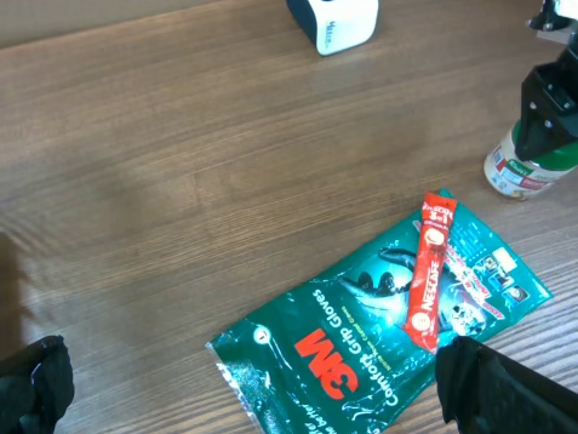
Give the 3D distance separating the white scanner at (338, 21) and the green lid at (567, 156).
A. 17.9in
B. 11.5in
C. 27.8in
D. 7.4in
B

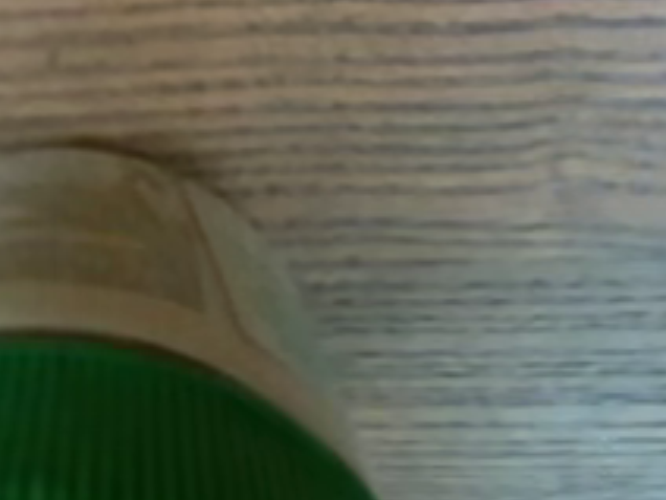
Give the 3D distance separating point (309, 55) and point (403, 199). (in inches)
0.9in.

